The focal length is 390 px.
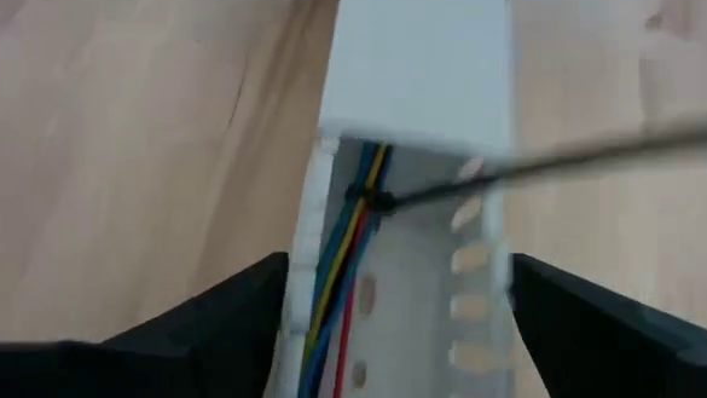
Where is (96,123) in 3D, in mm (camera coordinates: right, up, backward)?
(-88, 26, -132)

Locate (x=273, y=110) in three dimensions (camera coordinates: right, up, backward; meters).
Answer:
(-0.030, 0.033, -0.146)

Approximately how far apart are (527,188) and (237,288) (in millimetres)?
125

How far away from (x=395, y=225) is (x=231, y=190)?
2.31 inches

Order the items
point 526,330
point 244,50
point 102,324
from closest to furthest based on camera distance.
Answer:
point 526,330 < point 102,324 < point 244,50

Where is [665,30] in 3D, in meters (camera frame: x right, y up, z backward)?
(0.163, 0.088, -0.204)

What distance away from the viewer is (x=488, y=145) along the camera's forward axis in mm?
104

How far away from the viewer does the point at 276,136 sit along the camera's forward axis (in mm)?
144

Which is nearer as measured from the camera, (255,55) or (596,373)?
(596,373)

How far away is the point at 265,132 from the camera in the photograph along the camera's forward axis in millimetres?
143

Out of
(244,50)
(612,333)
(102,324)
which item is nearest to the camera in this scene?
(612,333)

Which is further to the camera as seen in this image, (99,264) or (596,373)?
(99,264)

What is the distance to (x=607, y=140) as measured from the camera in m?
0.174

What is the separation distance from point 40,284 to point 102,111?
59 mm

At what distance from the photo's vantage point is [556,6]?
0.194m

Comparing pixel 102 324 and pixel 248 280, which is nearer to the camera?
pixel 248 280

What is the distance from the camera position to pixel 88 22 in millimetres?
143

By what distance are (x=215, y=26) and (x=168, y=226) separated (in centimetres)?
8.1

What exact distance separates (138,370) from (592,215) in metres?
0.170

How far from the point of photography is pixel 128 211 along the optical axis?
125 millimetres

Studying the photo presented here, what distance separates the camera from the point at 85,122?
0.431ft

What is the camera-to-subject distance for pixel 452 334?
13.1cm

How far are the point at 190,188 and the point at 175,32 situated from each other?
0.209 feet
